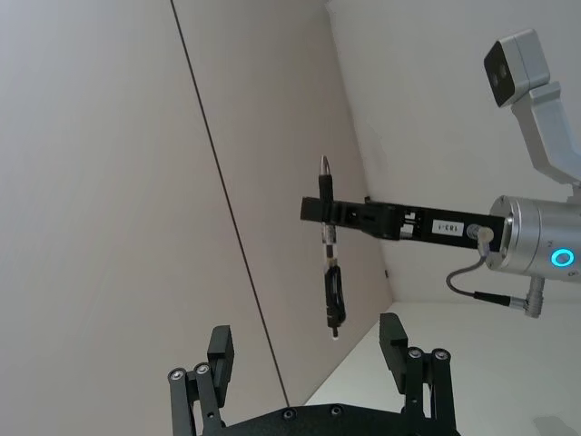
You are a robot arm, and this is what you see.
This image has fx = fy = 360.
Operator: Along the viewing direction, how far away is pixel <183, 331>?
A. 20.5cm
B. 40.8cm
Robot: B
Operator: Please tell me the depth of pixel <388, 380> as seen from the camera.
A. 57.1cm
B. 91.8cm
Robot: A
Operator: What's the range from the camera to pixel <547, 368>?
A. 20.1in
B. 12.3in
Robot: A
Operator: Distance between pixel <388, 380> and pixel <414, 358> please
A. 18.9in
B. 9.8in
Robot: A
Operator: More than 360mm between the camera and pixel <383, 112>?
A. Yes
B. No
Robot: A
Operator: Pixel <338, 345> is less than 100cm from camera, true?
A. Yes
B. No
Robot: A
